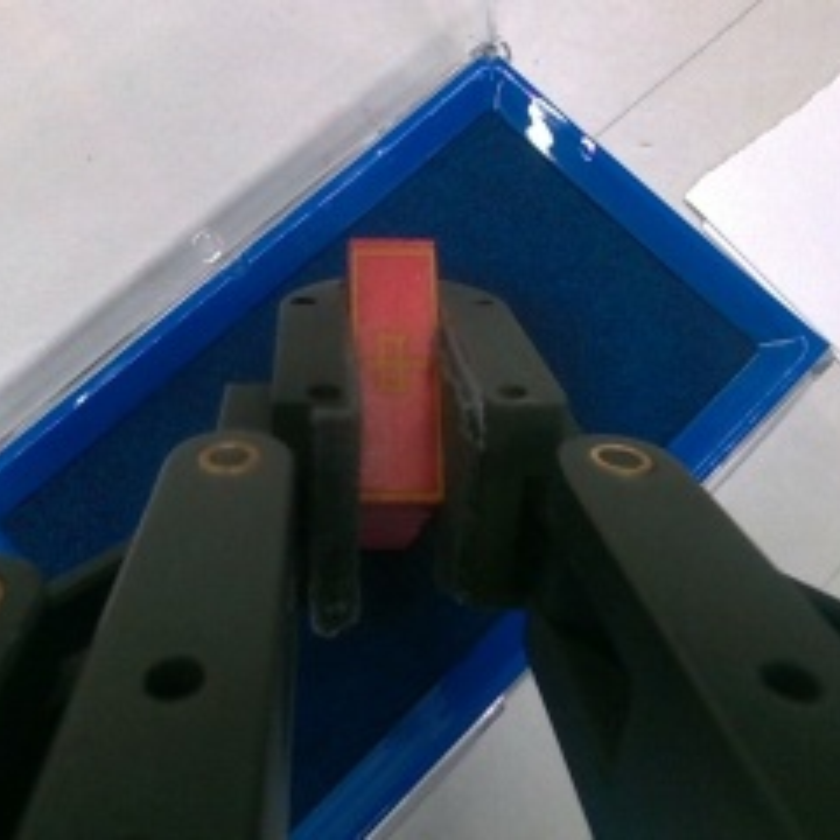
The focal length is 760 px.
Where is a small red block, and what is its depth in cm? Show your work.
Position in the image: (397, 393)
Endpoints: (392, 238), (399, 546)
Size in pixels = sqrt((399 - 392)**2 + (546 - 238)**2) = 308 px
Actual size ~ 4.5 cm
Distance from the camera = focal length * actual size / size in pixels = 760 * 4.5 / 308 = 11.1 cm
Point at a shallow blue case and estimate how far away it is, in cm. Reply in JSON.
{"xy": [621, 288], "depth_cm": 13.5}
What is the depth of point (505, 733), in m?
0.13
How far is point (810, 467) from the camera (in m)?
0.14
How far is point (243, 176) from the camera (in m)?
0.15
